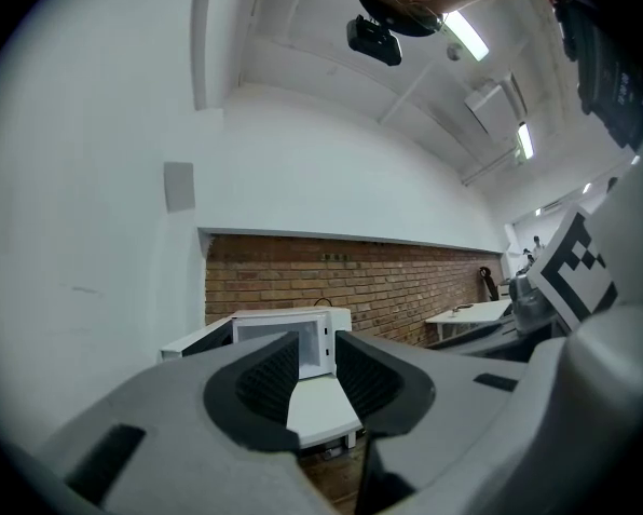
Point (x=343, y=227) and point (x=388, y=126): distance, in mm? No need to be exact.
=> 1952
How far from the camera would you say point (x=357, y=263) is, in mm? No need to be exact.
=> 1154
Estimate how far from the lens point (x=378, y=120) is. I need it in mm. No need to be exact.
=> 1708
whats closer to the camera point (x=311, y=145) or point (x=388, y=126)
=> point (x=311, y=145)
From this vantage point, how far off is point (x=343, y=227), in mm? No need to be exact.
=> 1002
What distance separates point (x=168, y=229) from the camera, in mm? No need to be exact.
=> 568
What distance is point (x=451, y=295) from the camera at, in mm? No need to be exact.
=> 1559
